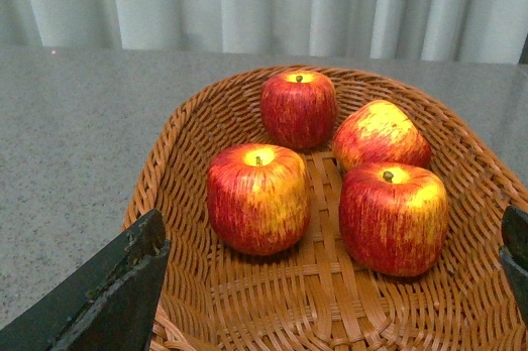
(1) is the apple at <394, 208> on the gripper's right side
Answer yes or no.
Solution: Yes.
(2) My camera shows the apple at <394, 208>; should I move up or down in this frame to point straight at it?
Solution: Down.
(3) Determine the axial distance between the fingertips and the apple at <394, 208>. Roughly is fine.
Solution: 9 cm.
